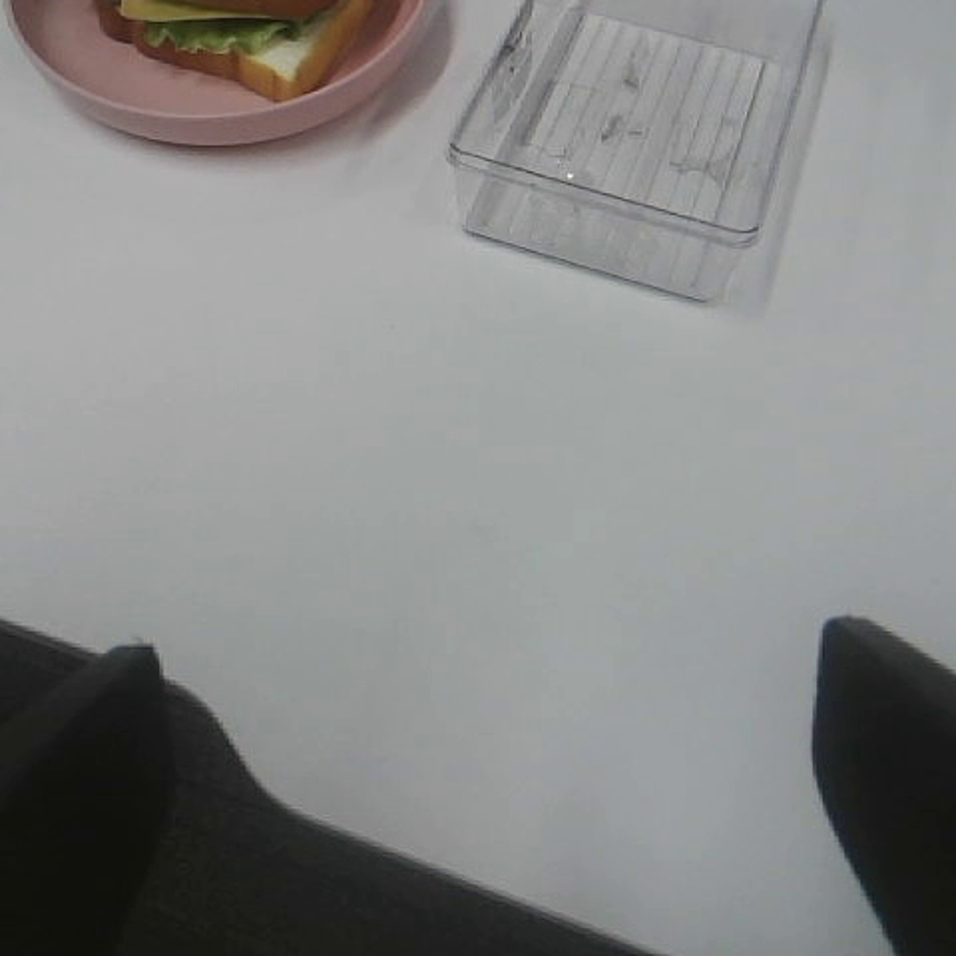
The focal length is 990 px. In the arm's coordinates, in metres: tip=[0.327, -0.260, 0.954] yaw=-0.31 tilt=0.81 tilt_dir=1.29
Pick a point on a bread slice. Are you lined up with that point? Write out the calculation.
Bread slice: at (289, 68)
Where the gripper would land if lowered vertically: (482, 837)
Gap right in the picture ~ -0.086 m
Gap up in the picture ~ 0.327 m
Picture right, in the arm's axes = (cos(yaw), sin(yaw)) = (cos(-0.31), sin(-0.31)) = (0.952, -0.305)
Picture up, in the arm's axes = (-sin(yaw), cos(yaw)) = (0.305, 0.952)
Move = gap right * picture right + gap up * picture up = -0.086 * (0.952, -0.305) + 0.327 * (0.305, 0.952) = (0.018, 0.338) m
Target = tip + move = (0.327, -0.260) + (0.018, 0.338) = (0.345, 0.078) m
Distance to move = sqrt(0.018**2 + 0.338**2) = 0.338 m
Lined up (within 0.02 m)? 0.338 >= 0.02, so no
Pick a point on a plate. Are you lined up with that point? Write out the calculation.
Plate: at (148, 98)
Where the gripper would land if lowered vertically: (482, 837)
Gap right in the picture ~ -0.152 m
Gap up in the picture ~ 0.319 m
Picture right, in the arm's axes = (cos(yaw), sin(yaw)) = (cos(-0.31), sin(-0.31)) = (0.952, -0.305)
Picture up, in the arm's axes = (-sin(yaw), cos(yaw)) = (0.305, 0.952)
Move = gap right * picture right + gap up * picture up = -0.152 * (0.952, -0.305) + 0.319 * (0.305, 0.952) = (-0.047, 0.350) m
Target = tip + move = (0.327, -0.260) + (-0.047, 0.350) = (0.280, 0.090) m
Distance to move = sqrt((-0.047)**2 + 0.350**2) = 0.353 m
Lined up (within 0.02 m)? 0.353 >= 0.02, so no
